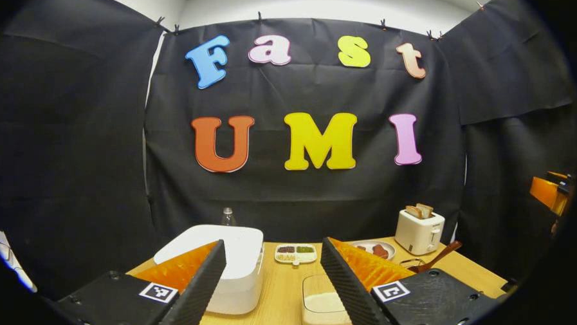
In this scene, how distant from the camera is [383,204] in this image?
0.913 m

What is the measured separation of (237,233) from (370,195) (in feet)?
2.156

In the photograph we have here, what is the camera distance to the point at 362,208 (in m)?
0.918

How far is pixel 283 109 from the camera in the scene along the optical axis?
3.002 feet

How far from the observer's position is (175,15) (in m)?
0.956

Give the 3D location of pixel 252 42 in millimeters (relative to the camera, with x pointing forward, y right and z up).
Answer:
(910, -187, 721)

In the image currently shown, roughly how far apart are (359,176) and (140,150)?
42.99 inches

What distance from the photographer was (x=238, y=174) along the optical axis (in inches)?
36.03

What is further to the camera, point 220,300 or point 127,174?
point 127,174

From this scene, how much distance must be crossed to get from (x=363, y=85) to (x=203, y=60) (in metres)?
0.853

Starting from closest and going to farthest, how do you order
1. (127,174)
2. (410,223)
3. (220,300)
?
(220,300)
(410,223)
(127,174)

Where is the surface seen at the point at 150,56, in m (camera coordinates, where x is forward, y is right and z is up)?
(0.820, -0.777, 0.677)

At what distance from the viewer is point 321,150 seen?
92.5 cm

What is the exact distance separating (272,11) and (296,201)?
1.311 m

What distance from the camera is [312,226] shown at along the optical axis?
3.041ft

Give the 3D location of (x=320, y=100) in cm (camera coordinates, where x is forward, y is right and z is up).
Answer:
(91.6, 15.3, 33.1)

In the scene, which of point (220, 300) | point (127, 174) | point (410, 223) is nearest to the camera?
point (220, 300)

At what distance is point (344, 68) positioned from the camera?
0.914m

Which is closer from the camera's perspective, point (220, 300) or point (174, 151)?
point (220, 300)

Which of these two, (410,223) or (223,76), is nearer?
(410,223)

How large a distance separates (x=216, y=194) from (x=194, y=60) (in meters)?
0.824

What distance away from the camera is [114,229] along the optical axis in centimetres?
64.9

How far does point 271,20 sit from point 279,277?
4.483ft
